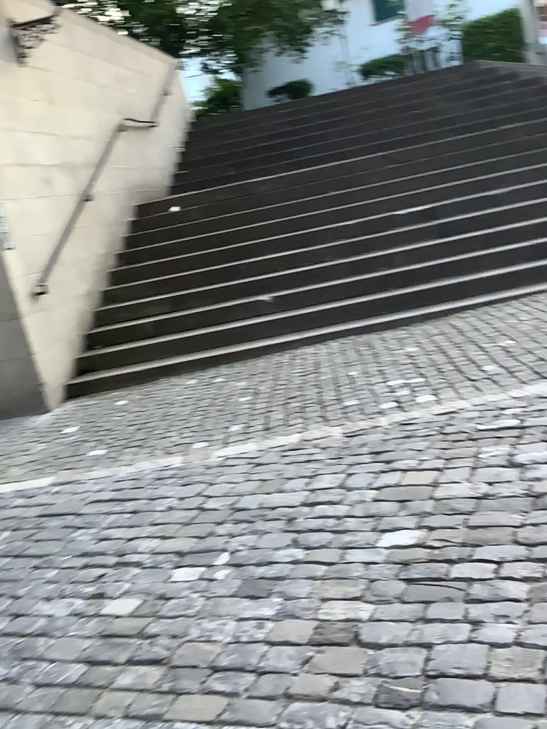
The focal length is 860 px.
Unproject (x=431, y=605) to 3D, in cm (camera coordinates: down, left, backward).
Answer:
(72, -47, -255)

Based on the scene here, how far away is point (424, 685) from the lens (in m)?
2.17

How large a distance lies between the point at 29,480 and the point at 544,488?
3.00 meters

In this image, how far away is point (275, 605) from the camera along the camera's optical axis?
9.20ft

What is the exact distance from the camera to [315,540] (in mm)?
3238

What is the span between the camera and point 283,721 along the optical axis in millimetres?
2169

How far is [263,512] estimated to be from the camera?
3.66 m

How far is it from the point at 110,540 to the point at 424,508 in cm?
137

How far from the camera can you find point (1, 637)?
2.99m

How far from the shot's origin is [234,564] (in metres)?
3.19

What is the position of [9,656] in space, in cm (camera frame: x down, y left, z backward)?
(98, 88, -284)

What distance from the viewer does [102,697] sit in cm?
247

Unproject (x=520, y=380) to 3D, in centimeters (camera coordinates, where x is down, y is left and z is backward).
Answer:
(9, -135, -469)

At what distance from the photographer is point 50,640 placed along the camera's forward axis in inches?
113
